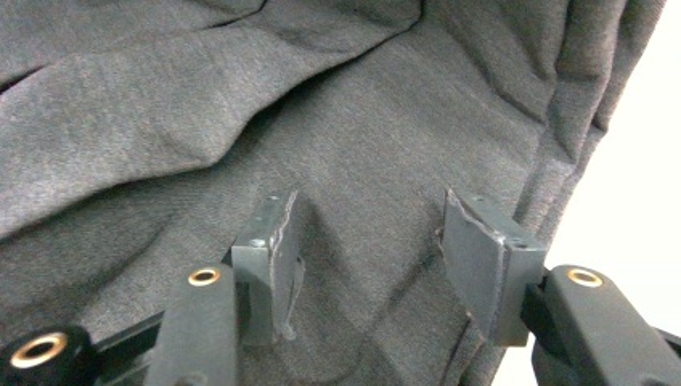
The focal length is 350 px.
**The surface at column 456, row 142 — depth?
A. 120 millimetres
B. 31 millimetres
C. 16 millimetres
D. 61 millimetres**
A

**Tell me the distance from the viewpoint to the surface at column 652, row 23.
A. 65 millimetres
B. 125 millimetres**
B

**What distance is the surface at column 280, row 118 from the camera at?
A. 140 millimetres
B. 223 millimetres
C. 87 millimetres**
A

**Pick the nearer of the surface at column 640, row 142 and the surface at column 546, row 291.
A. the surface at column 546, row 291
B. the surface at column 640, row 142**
A

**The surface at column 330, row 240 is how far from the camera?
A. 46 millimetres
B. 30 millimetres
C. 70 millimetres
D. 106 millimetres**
D

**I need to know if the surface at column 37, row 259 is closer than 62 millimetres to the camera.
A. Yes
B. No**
B

